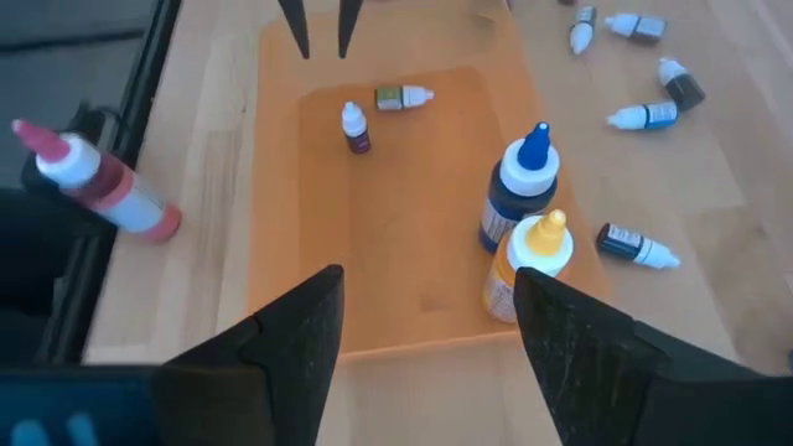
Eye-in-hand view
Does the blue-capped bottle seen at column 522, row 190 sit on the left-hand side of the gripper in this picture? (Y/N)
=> N.
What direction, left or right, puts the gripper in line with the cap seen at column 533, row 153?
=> Right, judging by the image.
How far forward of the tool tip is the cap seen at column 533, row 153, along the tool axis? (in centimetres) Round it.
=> 9 cm more.
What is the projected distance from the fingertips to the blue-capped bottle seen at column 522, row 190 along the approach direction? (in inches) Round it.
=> 4 in along the approach axis.
